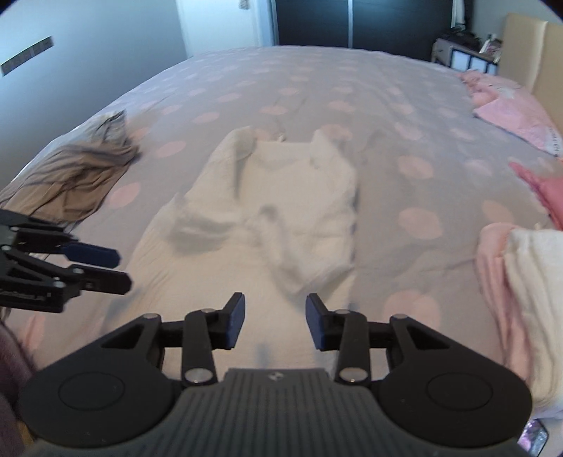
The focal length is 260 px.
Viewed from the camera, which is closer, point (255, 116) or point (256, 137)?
point (256, 137)

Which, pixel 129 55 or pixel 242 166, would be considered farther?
pixel 129 55

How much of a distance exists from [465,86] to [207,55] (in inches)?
56.72

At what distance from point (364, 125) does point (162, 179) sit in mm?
447

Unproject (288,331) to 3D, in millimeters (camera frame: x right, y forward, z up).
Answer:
(13, 266, -100)

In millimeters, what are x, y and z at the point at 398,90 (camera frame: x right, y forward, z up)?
(400, 702, 477)

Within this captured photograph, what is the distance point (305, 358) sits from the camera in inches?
9.65

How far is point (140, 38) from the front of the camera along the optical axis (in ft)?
5.175

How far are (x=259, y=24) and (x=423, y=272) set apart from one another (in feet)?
8.418

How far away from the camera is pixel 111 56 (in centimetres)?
141.2

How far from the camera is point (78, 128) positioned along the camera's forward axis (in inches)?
18.74

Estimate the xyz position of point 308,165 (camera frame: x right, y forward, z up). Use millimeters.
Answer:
(55, 447, 124)

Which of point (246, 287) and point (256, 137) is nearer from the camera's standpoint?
point (246, 287)

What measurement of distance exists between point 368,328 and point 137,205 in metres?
0.438

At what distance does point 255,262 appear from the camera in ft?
1.033

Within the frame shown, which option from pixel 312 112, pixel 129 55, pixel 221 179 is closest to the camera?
pixel 221 179

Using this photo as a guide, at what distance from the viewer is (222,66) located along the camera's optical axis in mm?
1019

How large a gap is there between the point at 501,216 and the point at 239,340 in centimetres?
46.4

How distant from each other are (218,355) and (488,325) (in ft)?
1.058

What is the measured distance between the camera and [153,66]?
1.869m

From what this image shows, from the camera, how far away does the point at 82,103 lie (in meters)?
1.368

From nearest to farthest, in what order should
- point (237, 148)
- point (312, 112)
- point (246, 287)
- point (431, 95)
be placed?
point (246, 287) → point (237, 148) → point (312, 112) → point (431, 95)

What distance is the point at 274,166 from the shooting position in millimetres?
450
